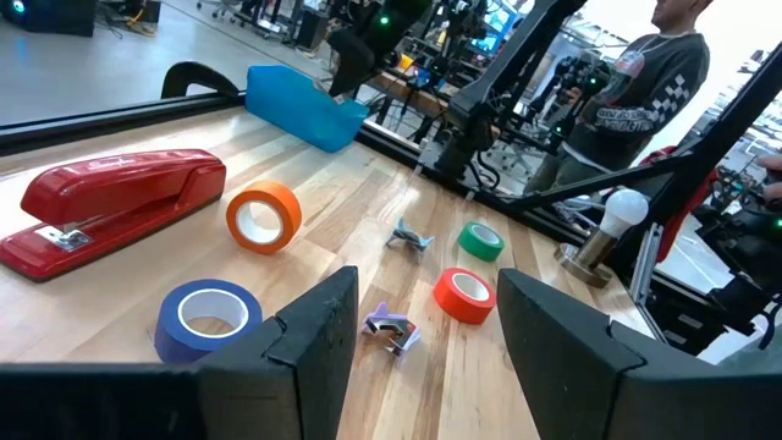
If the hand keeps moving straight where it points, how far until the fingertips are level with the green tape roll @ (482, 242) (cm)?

around 40.5 centimeters

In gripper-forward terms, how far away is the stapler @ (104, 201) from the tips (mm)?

around 161 millimeters

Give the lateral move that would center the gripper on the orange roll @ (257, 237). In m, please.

left 0.136 meters

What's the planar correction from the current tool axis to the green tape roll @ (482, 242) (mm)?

right 109 millimeters / down 154 millimeters

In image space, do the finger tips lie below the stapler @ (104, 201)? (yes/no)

yes

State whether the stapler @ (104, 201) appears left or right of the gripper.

left

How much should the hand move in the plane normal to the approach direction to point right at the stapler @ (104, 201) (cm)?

left 21.0 centimeters / down 2.2 centimeters

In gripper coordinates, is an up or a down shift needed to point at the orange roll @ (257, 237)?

down

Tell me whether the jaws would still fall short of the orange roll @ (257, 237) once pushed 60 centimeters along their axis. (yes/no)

no

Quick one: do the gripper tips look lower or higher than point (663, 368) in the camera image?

higher

